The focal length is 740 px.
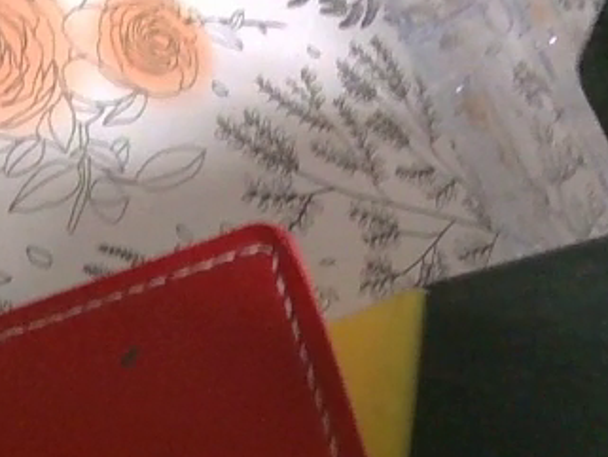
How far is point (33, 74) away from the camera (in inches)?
5.92

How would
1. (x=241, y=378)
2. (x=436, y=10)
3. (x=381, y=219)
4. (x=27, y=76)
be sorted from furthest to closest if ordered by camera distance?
(x=436, y=10) > (x=381, y=219) > (x=27, y=76) > (x=241, y=378)

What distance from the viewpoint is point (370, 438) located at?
4.20 inches

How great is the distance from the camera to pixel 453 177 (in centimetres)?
23.4

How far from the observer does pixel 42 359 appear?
0.099 m

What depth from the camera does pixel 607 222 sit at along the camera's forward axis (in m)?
0.286

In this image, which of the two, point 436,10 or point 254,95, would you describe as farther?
point 436,10

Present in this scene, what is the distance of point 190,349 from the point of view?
0.320 feet

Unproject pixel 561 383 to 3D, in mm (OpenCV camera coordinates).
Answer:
(34, 21, 102)

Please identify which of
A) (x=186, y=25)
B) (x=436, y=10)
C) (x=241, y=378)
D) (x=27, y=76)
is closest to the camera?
(x=241, y=378)

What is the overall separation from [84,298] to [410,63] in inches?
6.37

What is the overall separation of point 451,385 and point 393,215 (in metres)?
0.108

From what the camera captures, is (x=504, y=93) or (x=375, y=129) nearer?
(x=375, y=129)

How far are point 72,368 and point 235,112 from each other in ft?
0.323

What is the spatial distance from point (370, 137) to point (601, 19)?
67 millimetres

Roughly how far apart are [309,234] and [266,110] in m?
0.033

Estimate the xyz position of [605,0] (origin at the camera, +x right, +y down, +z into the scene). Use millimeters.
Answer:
(62, -47, 164)

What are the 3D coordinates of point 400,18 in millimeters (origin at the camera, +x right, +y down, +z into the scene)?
(30, -66, 239)

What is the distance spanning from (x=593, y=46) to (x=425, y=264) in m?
0.071

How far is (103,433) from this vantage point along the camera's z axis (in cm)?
9.9

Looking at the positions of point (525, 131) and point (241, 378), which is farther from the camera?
point (525, 131)

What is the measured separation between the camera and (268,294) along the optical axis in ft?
0.316

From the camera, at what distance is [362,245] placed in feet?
0.655
